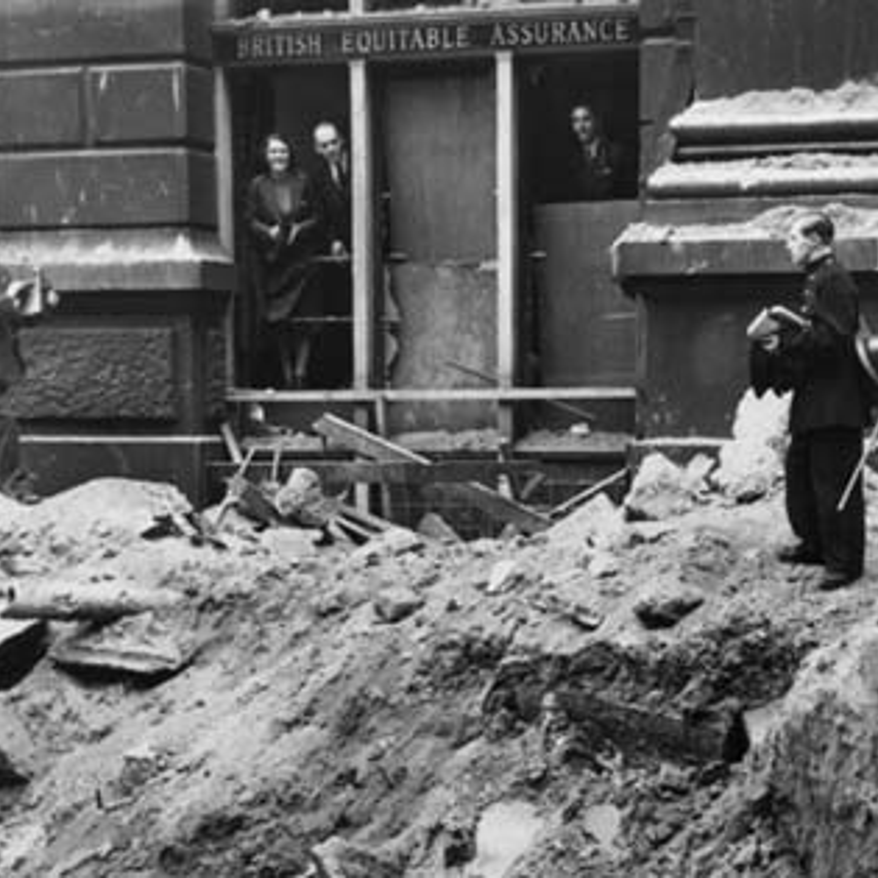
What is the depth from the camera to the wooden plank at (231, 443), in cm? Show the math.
Edge pixels: (222, 421), (240, 465)
Real size across the view ≈ 33.8 cm
Size in the image = √((240 - 222)² + (465 - 421)²) = 48 px
Focal length ≈ 1910 px
Depth = focal length · real size / size in the image = 1910 · 33.8 / 48 = 1345.0 cm
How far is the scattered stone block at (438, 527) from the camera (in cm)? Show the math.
Edge pixels: (420, 518), (460, 541)
Real size across the view ≈ 29.4 cm
Size in the image = √((460 - 420)² + (541 - 518)²) = 46 px
Depth = focal length · real size / size in the image = 1910 · 29.4 / 46 = 1220.7 cm
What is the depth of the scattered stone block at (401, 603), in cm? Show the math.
Edge pixels: (373, 612), (423, 598)
Real size across the view ≈ 22.0 cm
Size in the image = √((423 - 373)² + (612 - 598)²) = 52 px
Depth = focal length · real size / size in the image = 1910 · 22.0 / 52 = 808.1 cm
